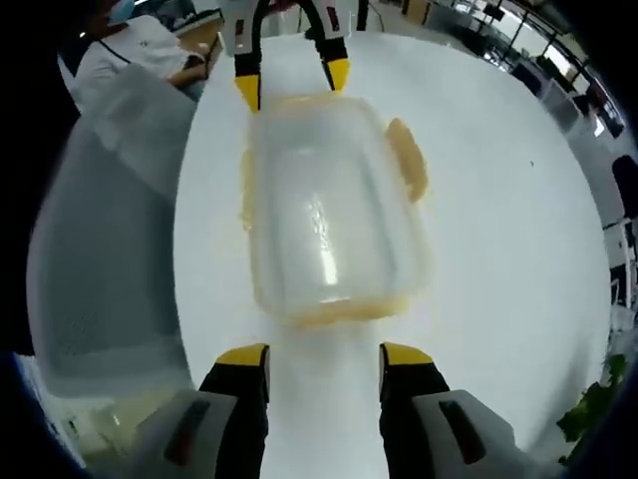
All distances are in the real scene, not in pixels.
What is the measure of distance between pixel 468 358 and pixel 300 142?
12.26 inches

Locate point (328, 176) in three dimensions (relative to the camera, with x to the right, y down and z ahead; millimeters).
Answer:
(6, -74, 214)

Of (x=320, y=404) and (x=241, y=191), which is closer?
(x=320, y=404)

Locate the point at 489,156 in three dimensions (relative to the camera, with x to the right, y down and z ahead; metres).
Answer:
(0.258, -0.139, 0.227)

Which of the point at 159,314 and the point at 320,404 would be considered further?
the point at 159,314

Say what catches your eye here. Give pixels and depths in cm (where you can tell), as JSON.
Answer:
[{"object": "chair", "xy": [100, 249]}, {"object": "container", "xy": [333, 210], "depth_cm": 20.5}, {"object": "flared latch", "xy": [409, 161], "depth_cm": 21.9}]

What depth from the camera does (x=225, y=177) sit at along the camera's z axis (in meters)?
0.216

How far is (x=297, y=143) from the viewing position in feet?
0.740

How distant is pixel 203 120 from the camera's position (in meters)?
0.244

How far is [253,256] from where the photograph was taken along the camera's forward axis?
195mm

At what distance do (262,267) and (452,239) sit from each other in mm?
197

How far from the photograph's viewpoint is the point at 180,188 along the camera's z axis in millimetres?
215

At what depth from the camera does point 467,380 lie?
0.158m

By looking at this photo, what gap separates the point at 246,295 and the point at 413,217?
18.2 cm

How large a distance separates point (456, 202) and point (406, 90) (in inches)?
8.33

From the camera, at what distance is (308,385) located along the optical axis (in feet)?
0.542

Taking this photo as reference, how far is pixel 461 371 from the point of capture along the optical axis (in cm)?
16.1
